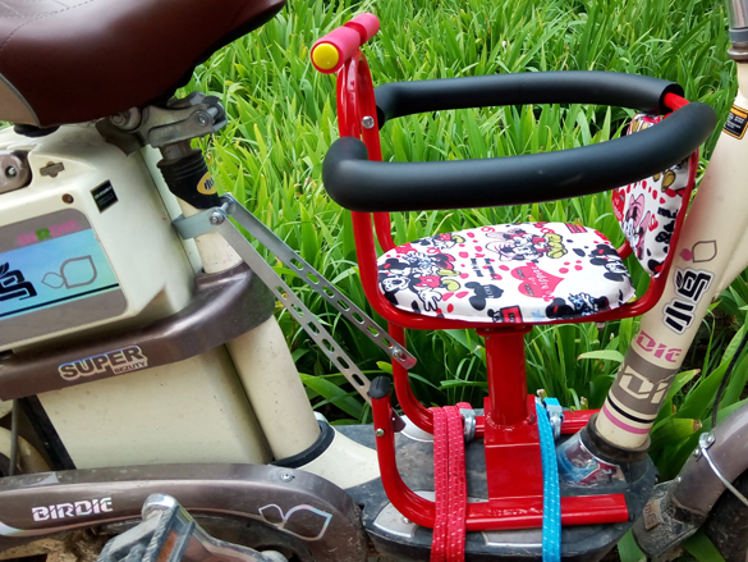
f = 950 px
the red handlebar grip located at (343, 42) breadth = 0.031 m
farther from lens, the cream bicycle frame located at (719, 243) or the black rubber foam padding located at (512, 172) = the cream bicycle frame
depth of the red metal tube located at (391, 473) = 1.064 m
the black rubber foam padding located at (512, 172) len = 0.334 m
